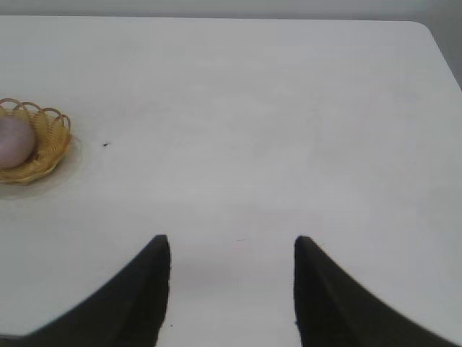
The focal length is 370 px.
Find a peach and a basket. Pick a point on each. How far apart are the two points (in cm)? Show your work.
Peach: pixel (14, 142), depth ≈ 38.1 cm
Basket: pixel (47, 144), depth ≈ 41.2 cm
Difference across the image ≈ 1.7 cm
Depth difference = 41.2 − 38.1 = 3.1 cm
Distance = √(difference across the image² + depth difference²) = √(1.7² + 3.1²) = 3.5 cm
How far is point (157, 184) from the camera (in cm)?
40.8
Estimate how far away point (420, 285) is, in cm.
33.5
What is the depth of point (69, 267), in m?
0.35
